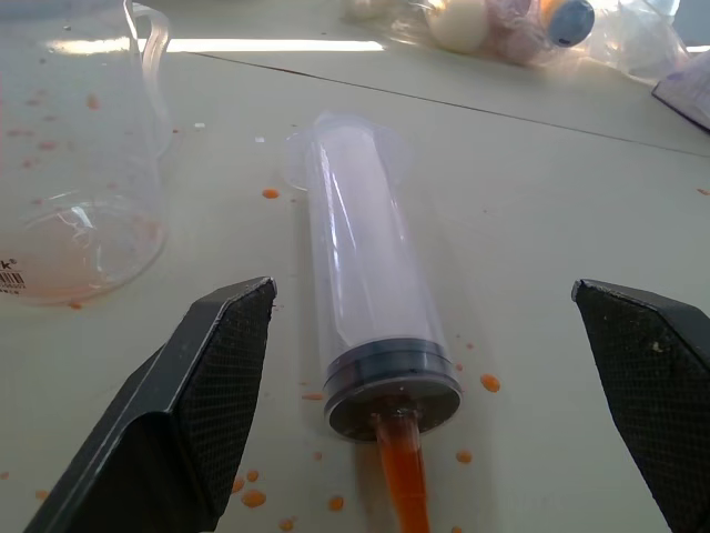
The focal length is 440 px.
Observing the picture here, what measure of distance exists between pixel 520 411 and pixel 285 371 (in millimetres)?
74

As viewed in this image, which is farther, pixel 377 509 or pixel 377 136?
pixel 377 136

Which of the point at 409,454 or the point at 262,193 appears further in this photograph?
the point at 262,193

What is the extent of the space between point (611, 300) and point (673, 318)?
16 mm

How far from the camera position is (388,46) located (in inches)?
15.38

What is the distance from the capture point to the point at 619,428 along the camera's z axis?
8.3 cm

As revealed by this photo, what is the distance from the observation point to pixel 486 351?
151 mm

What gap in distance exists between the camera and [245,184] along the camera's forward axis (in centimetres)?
19.9

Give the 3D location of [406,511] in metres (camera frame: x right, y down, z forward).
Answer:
(0.013, 0.058, 0.103)

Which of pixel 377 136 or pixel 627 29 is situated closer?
pixel 377 136

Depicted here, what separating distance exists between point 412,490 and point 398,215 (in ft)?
0.306

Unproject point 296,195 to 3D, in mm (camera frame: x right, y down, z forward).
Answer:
(-24, -32, 199)

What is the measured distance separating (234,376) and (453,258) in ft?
0.425

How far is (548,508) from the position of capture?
0.115 meters

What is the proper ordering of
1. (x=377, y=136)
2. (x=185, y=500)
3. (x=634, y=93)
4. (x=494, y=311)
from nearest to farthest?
(x=185, y=500)
(x=494, y=311)
(x=377, y=136)
(x=634, y=93)

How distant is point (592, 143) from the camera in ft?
1.036

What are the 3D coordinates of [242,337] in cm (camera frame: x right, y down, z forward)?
(-2.0, 1.3, 8.0)

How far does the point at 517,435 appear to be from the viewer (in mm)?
130

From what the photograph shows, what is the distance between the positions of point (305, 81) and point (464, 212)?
0.157 metres

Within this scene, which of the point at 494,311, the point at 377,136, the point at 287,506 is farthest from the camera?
the point at 377,136

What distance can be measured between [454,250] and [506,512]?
10.4 cm

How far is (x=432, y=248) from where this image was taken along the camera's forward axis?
0.188 metres

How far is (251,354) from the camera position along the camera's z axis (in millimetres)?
84
